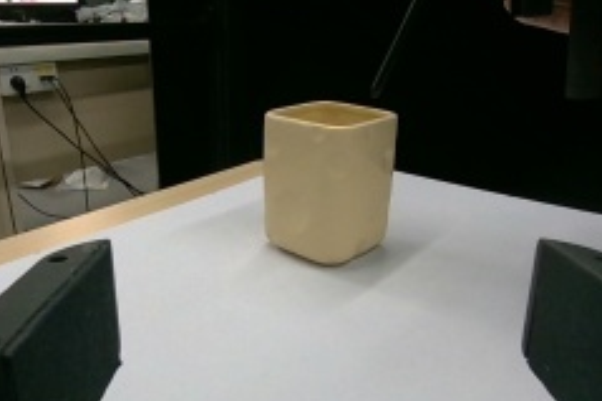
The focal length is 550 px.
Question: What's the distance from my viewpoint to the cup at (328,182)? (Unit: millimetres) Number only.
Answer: 389

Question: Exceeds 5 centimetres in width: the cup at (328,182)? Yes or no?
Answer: yes

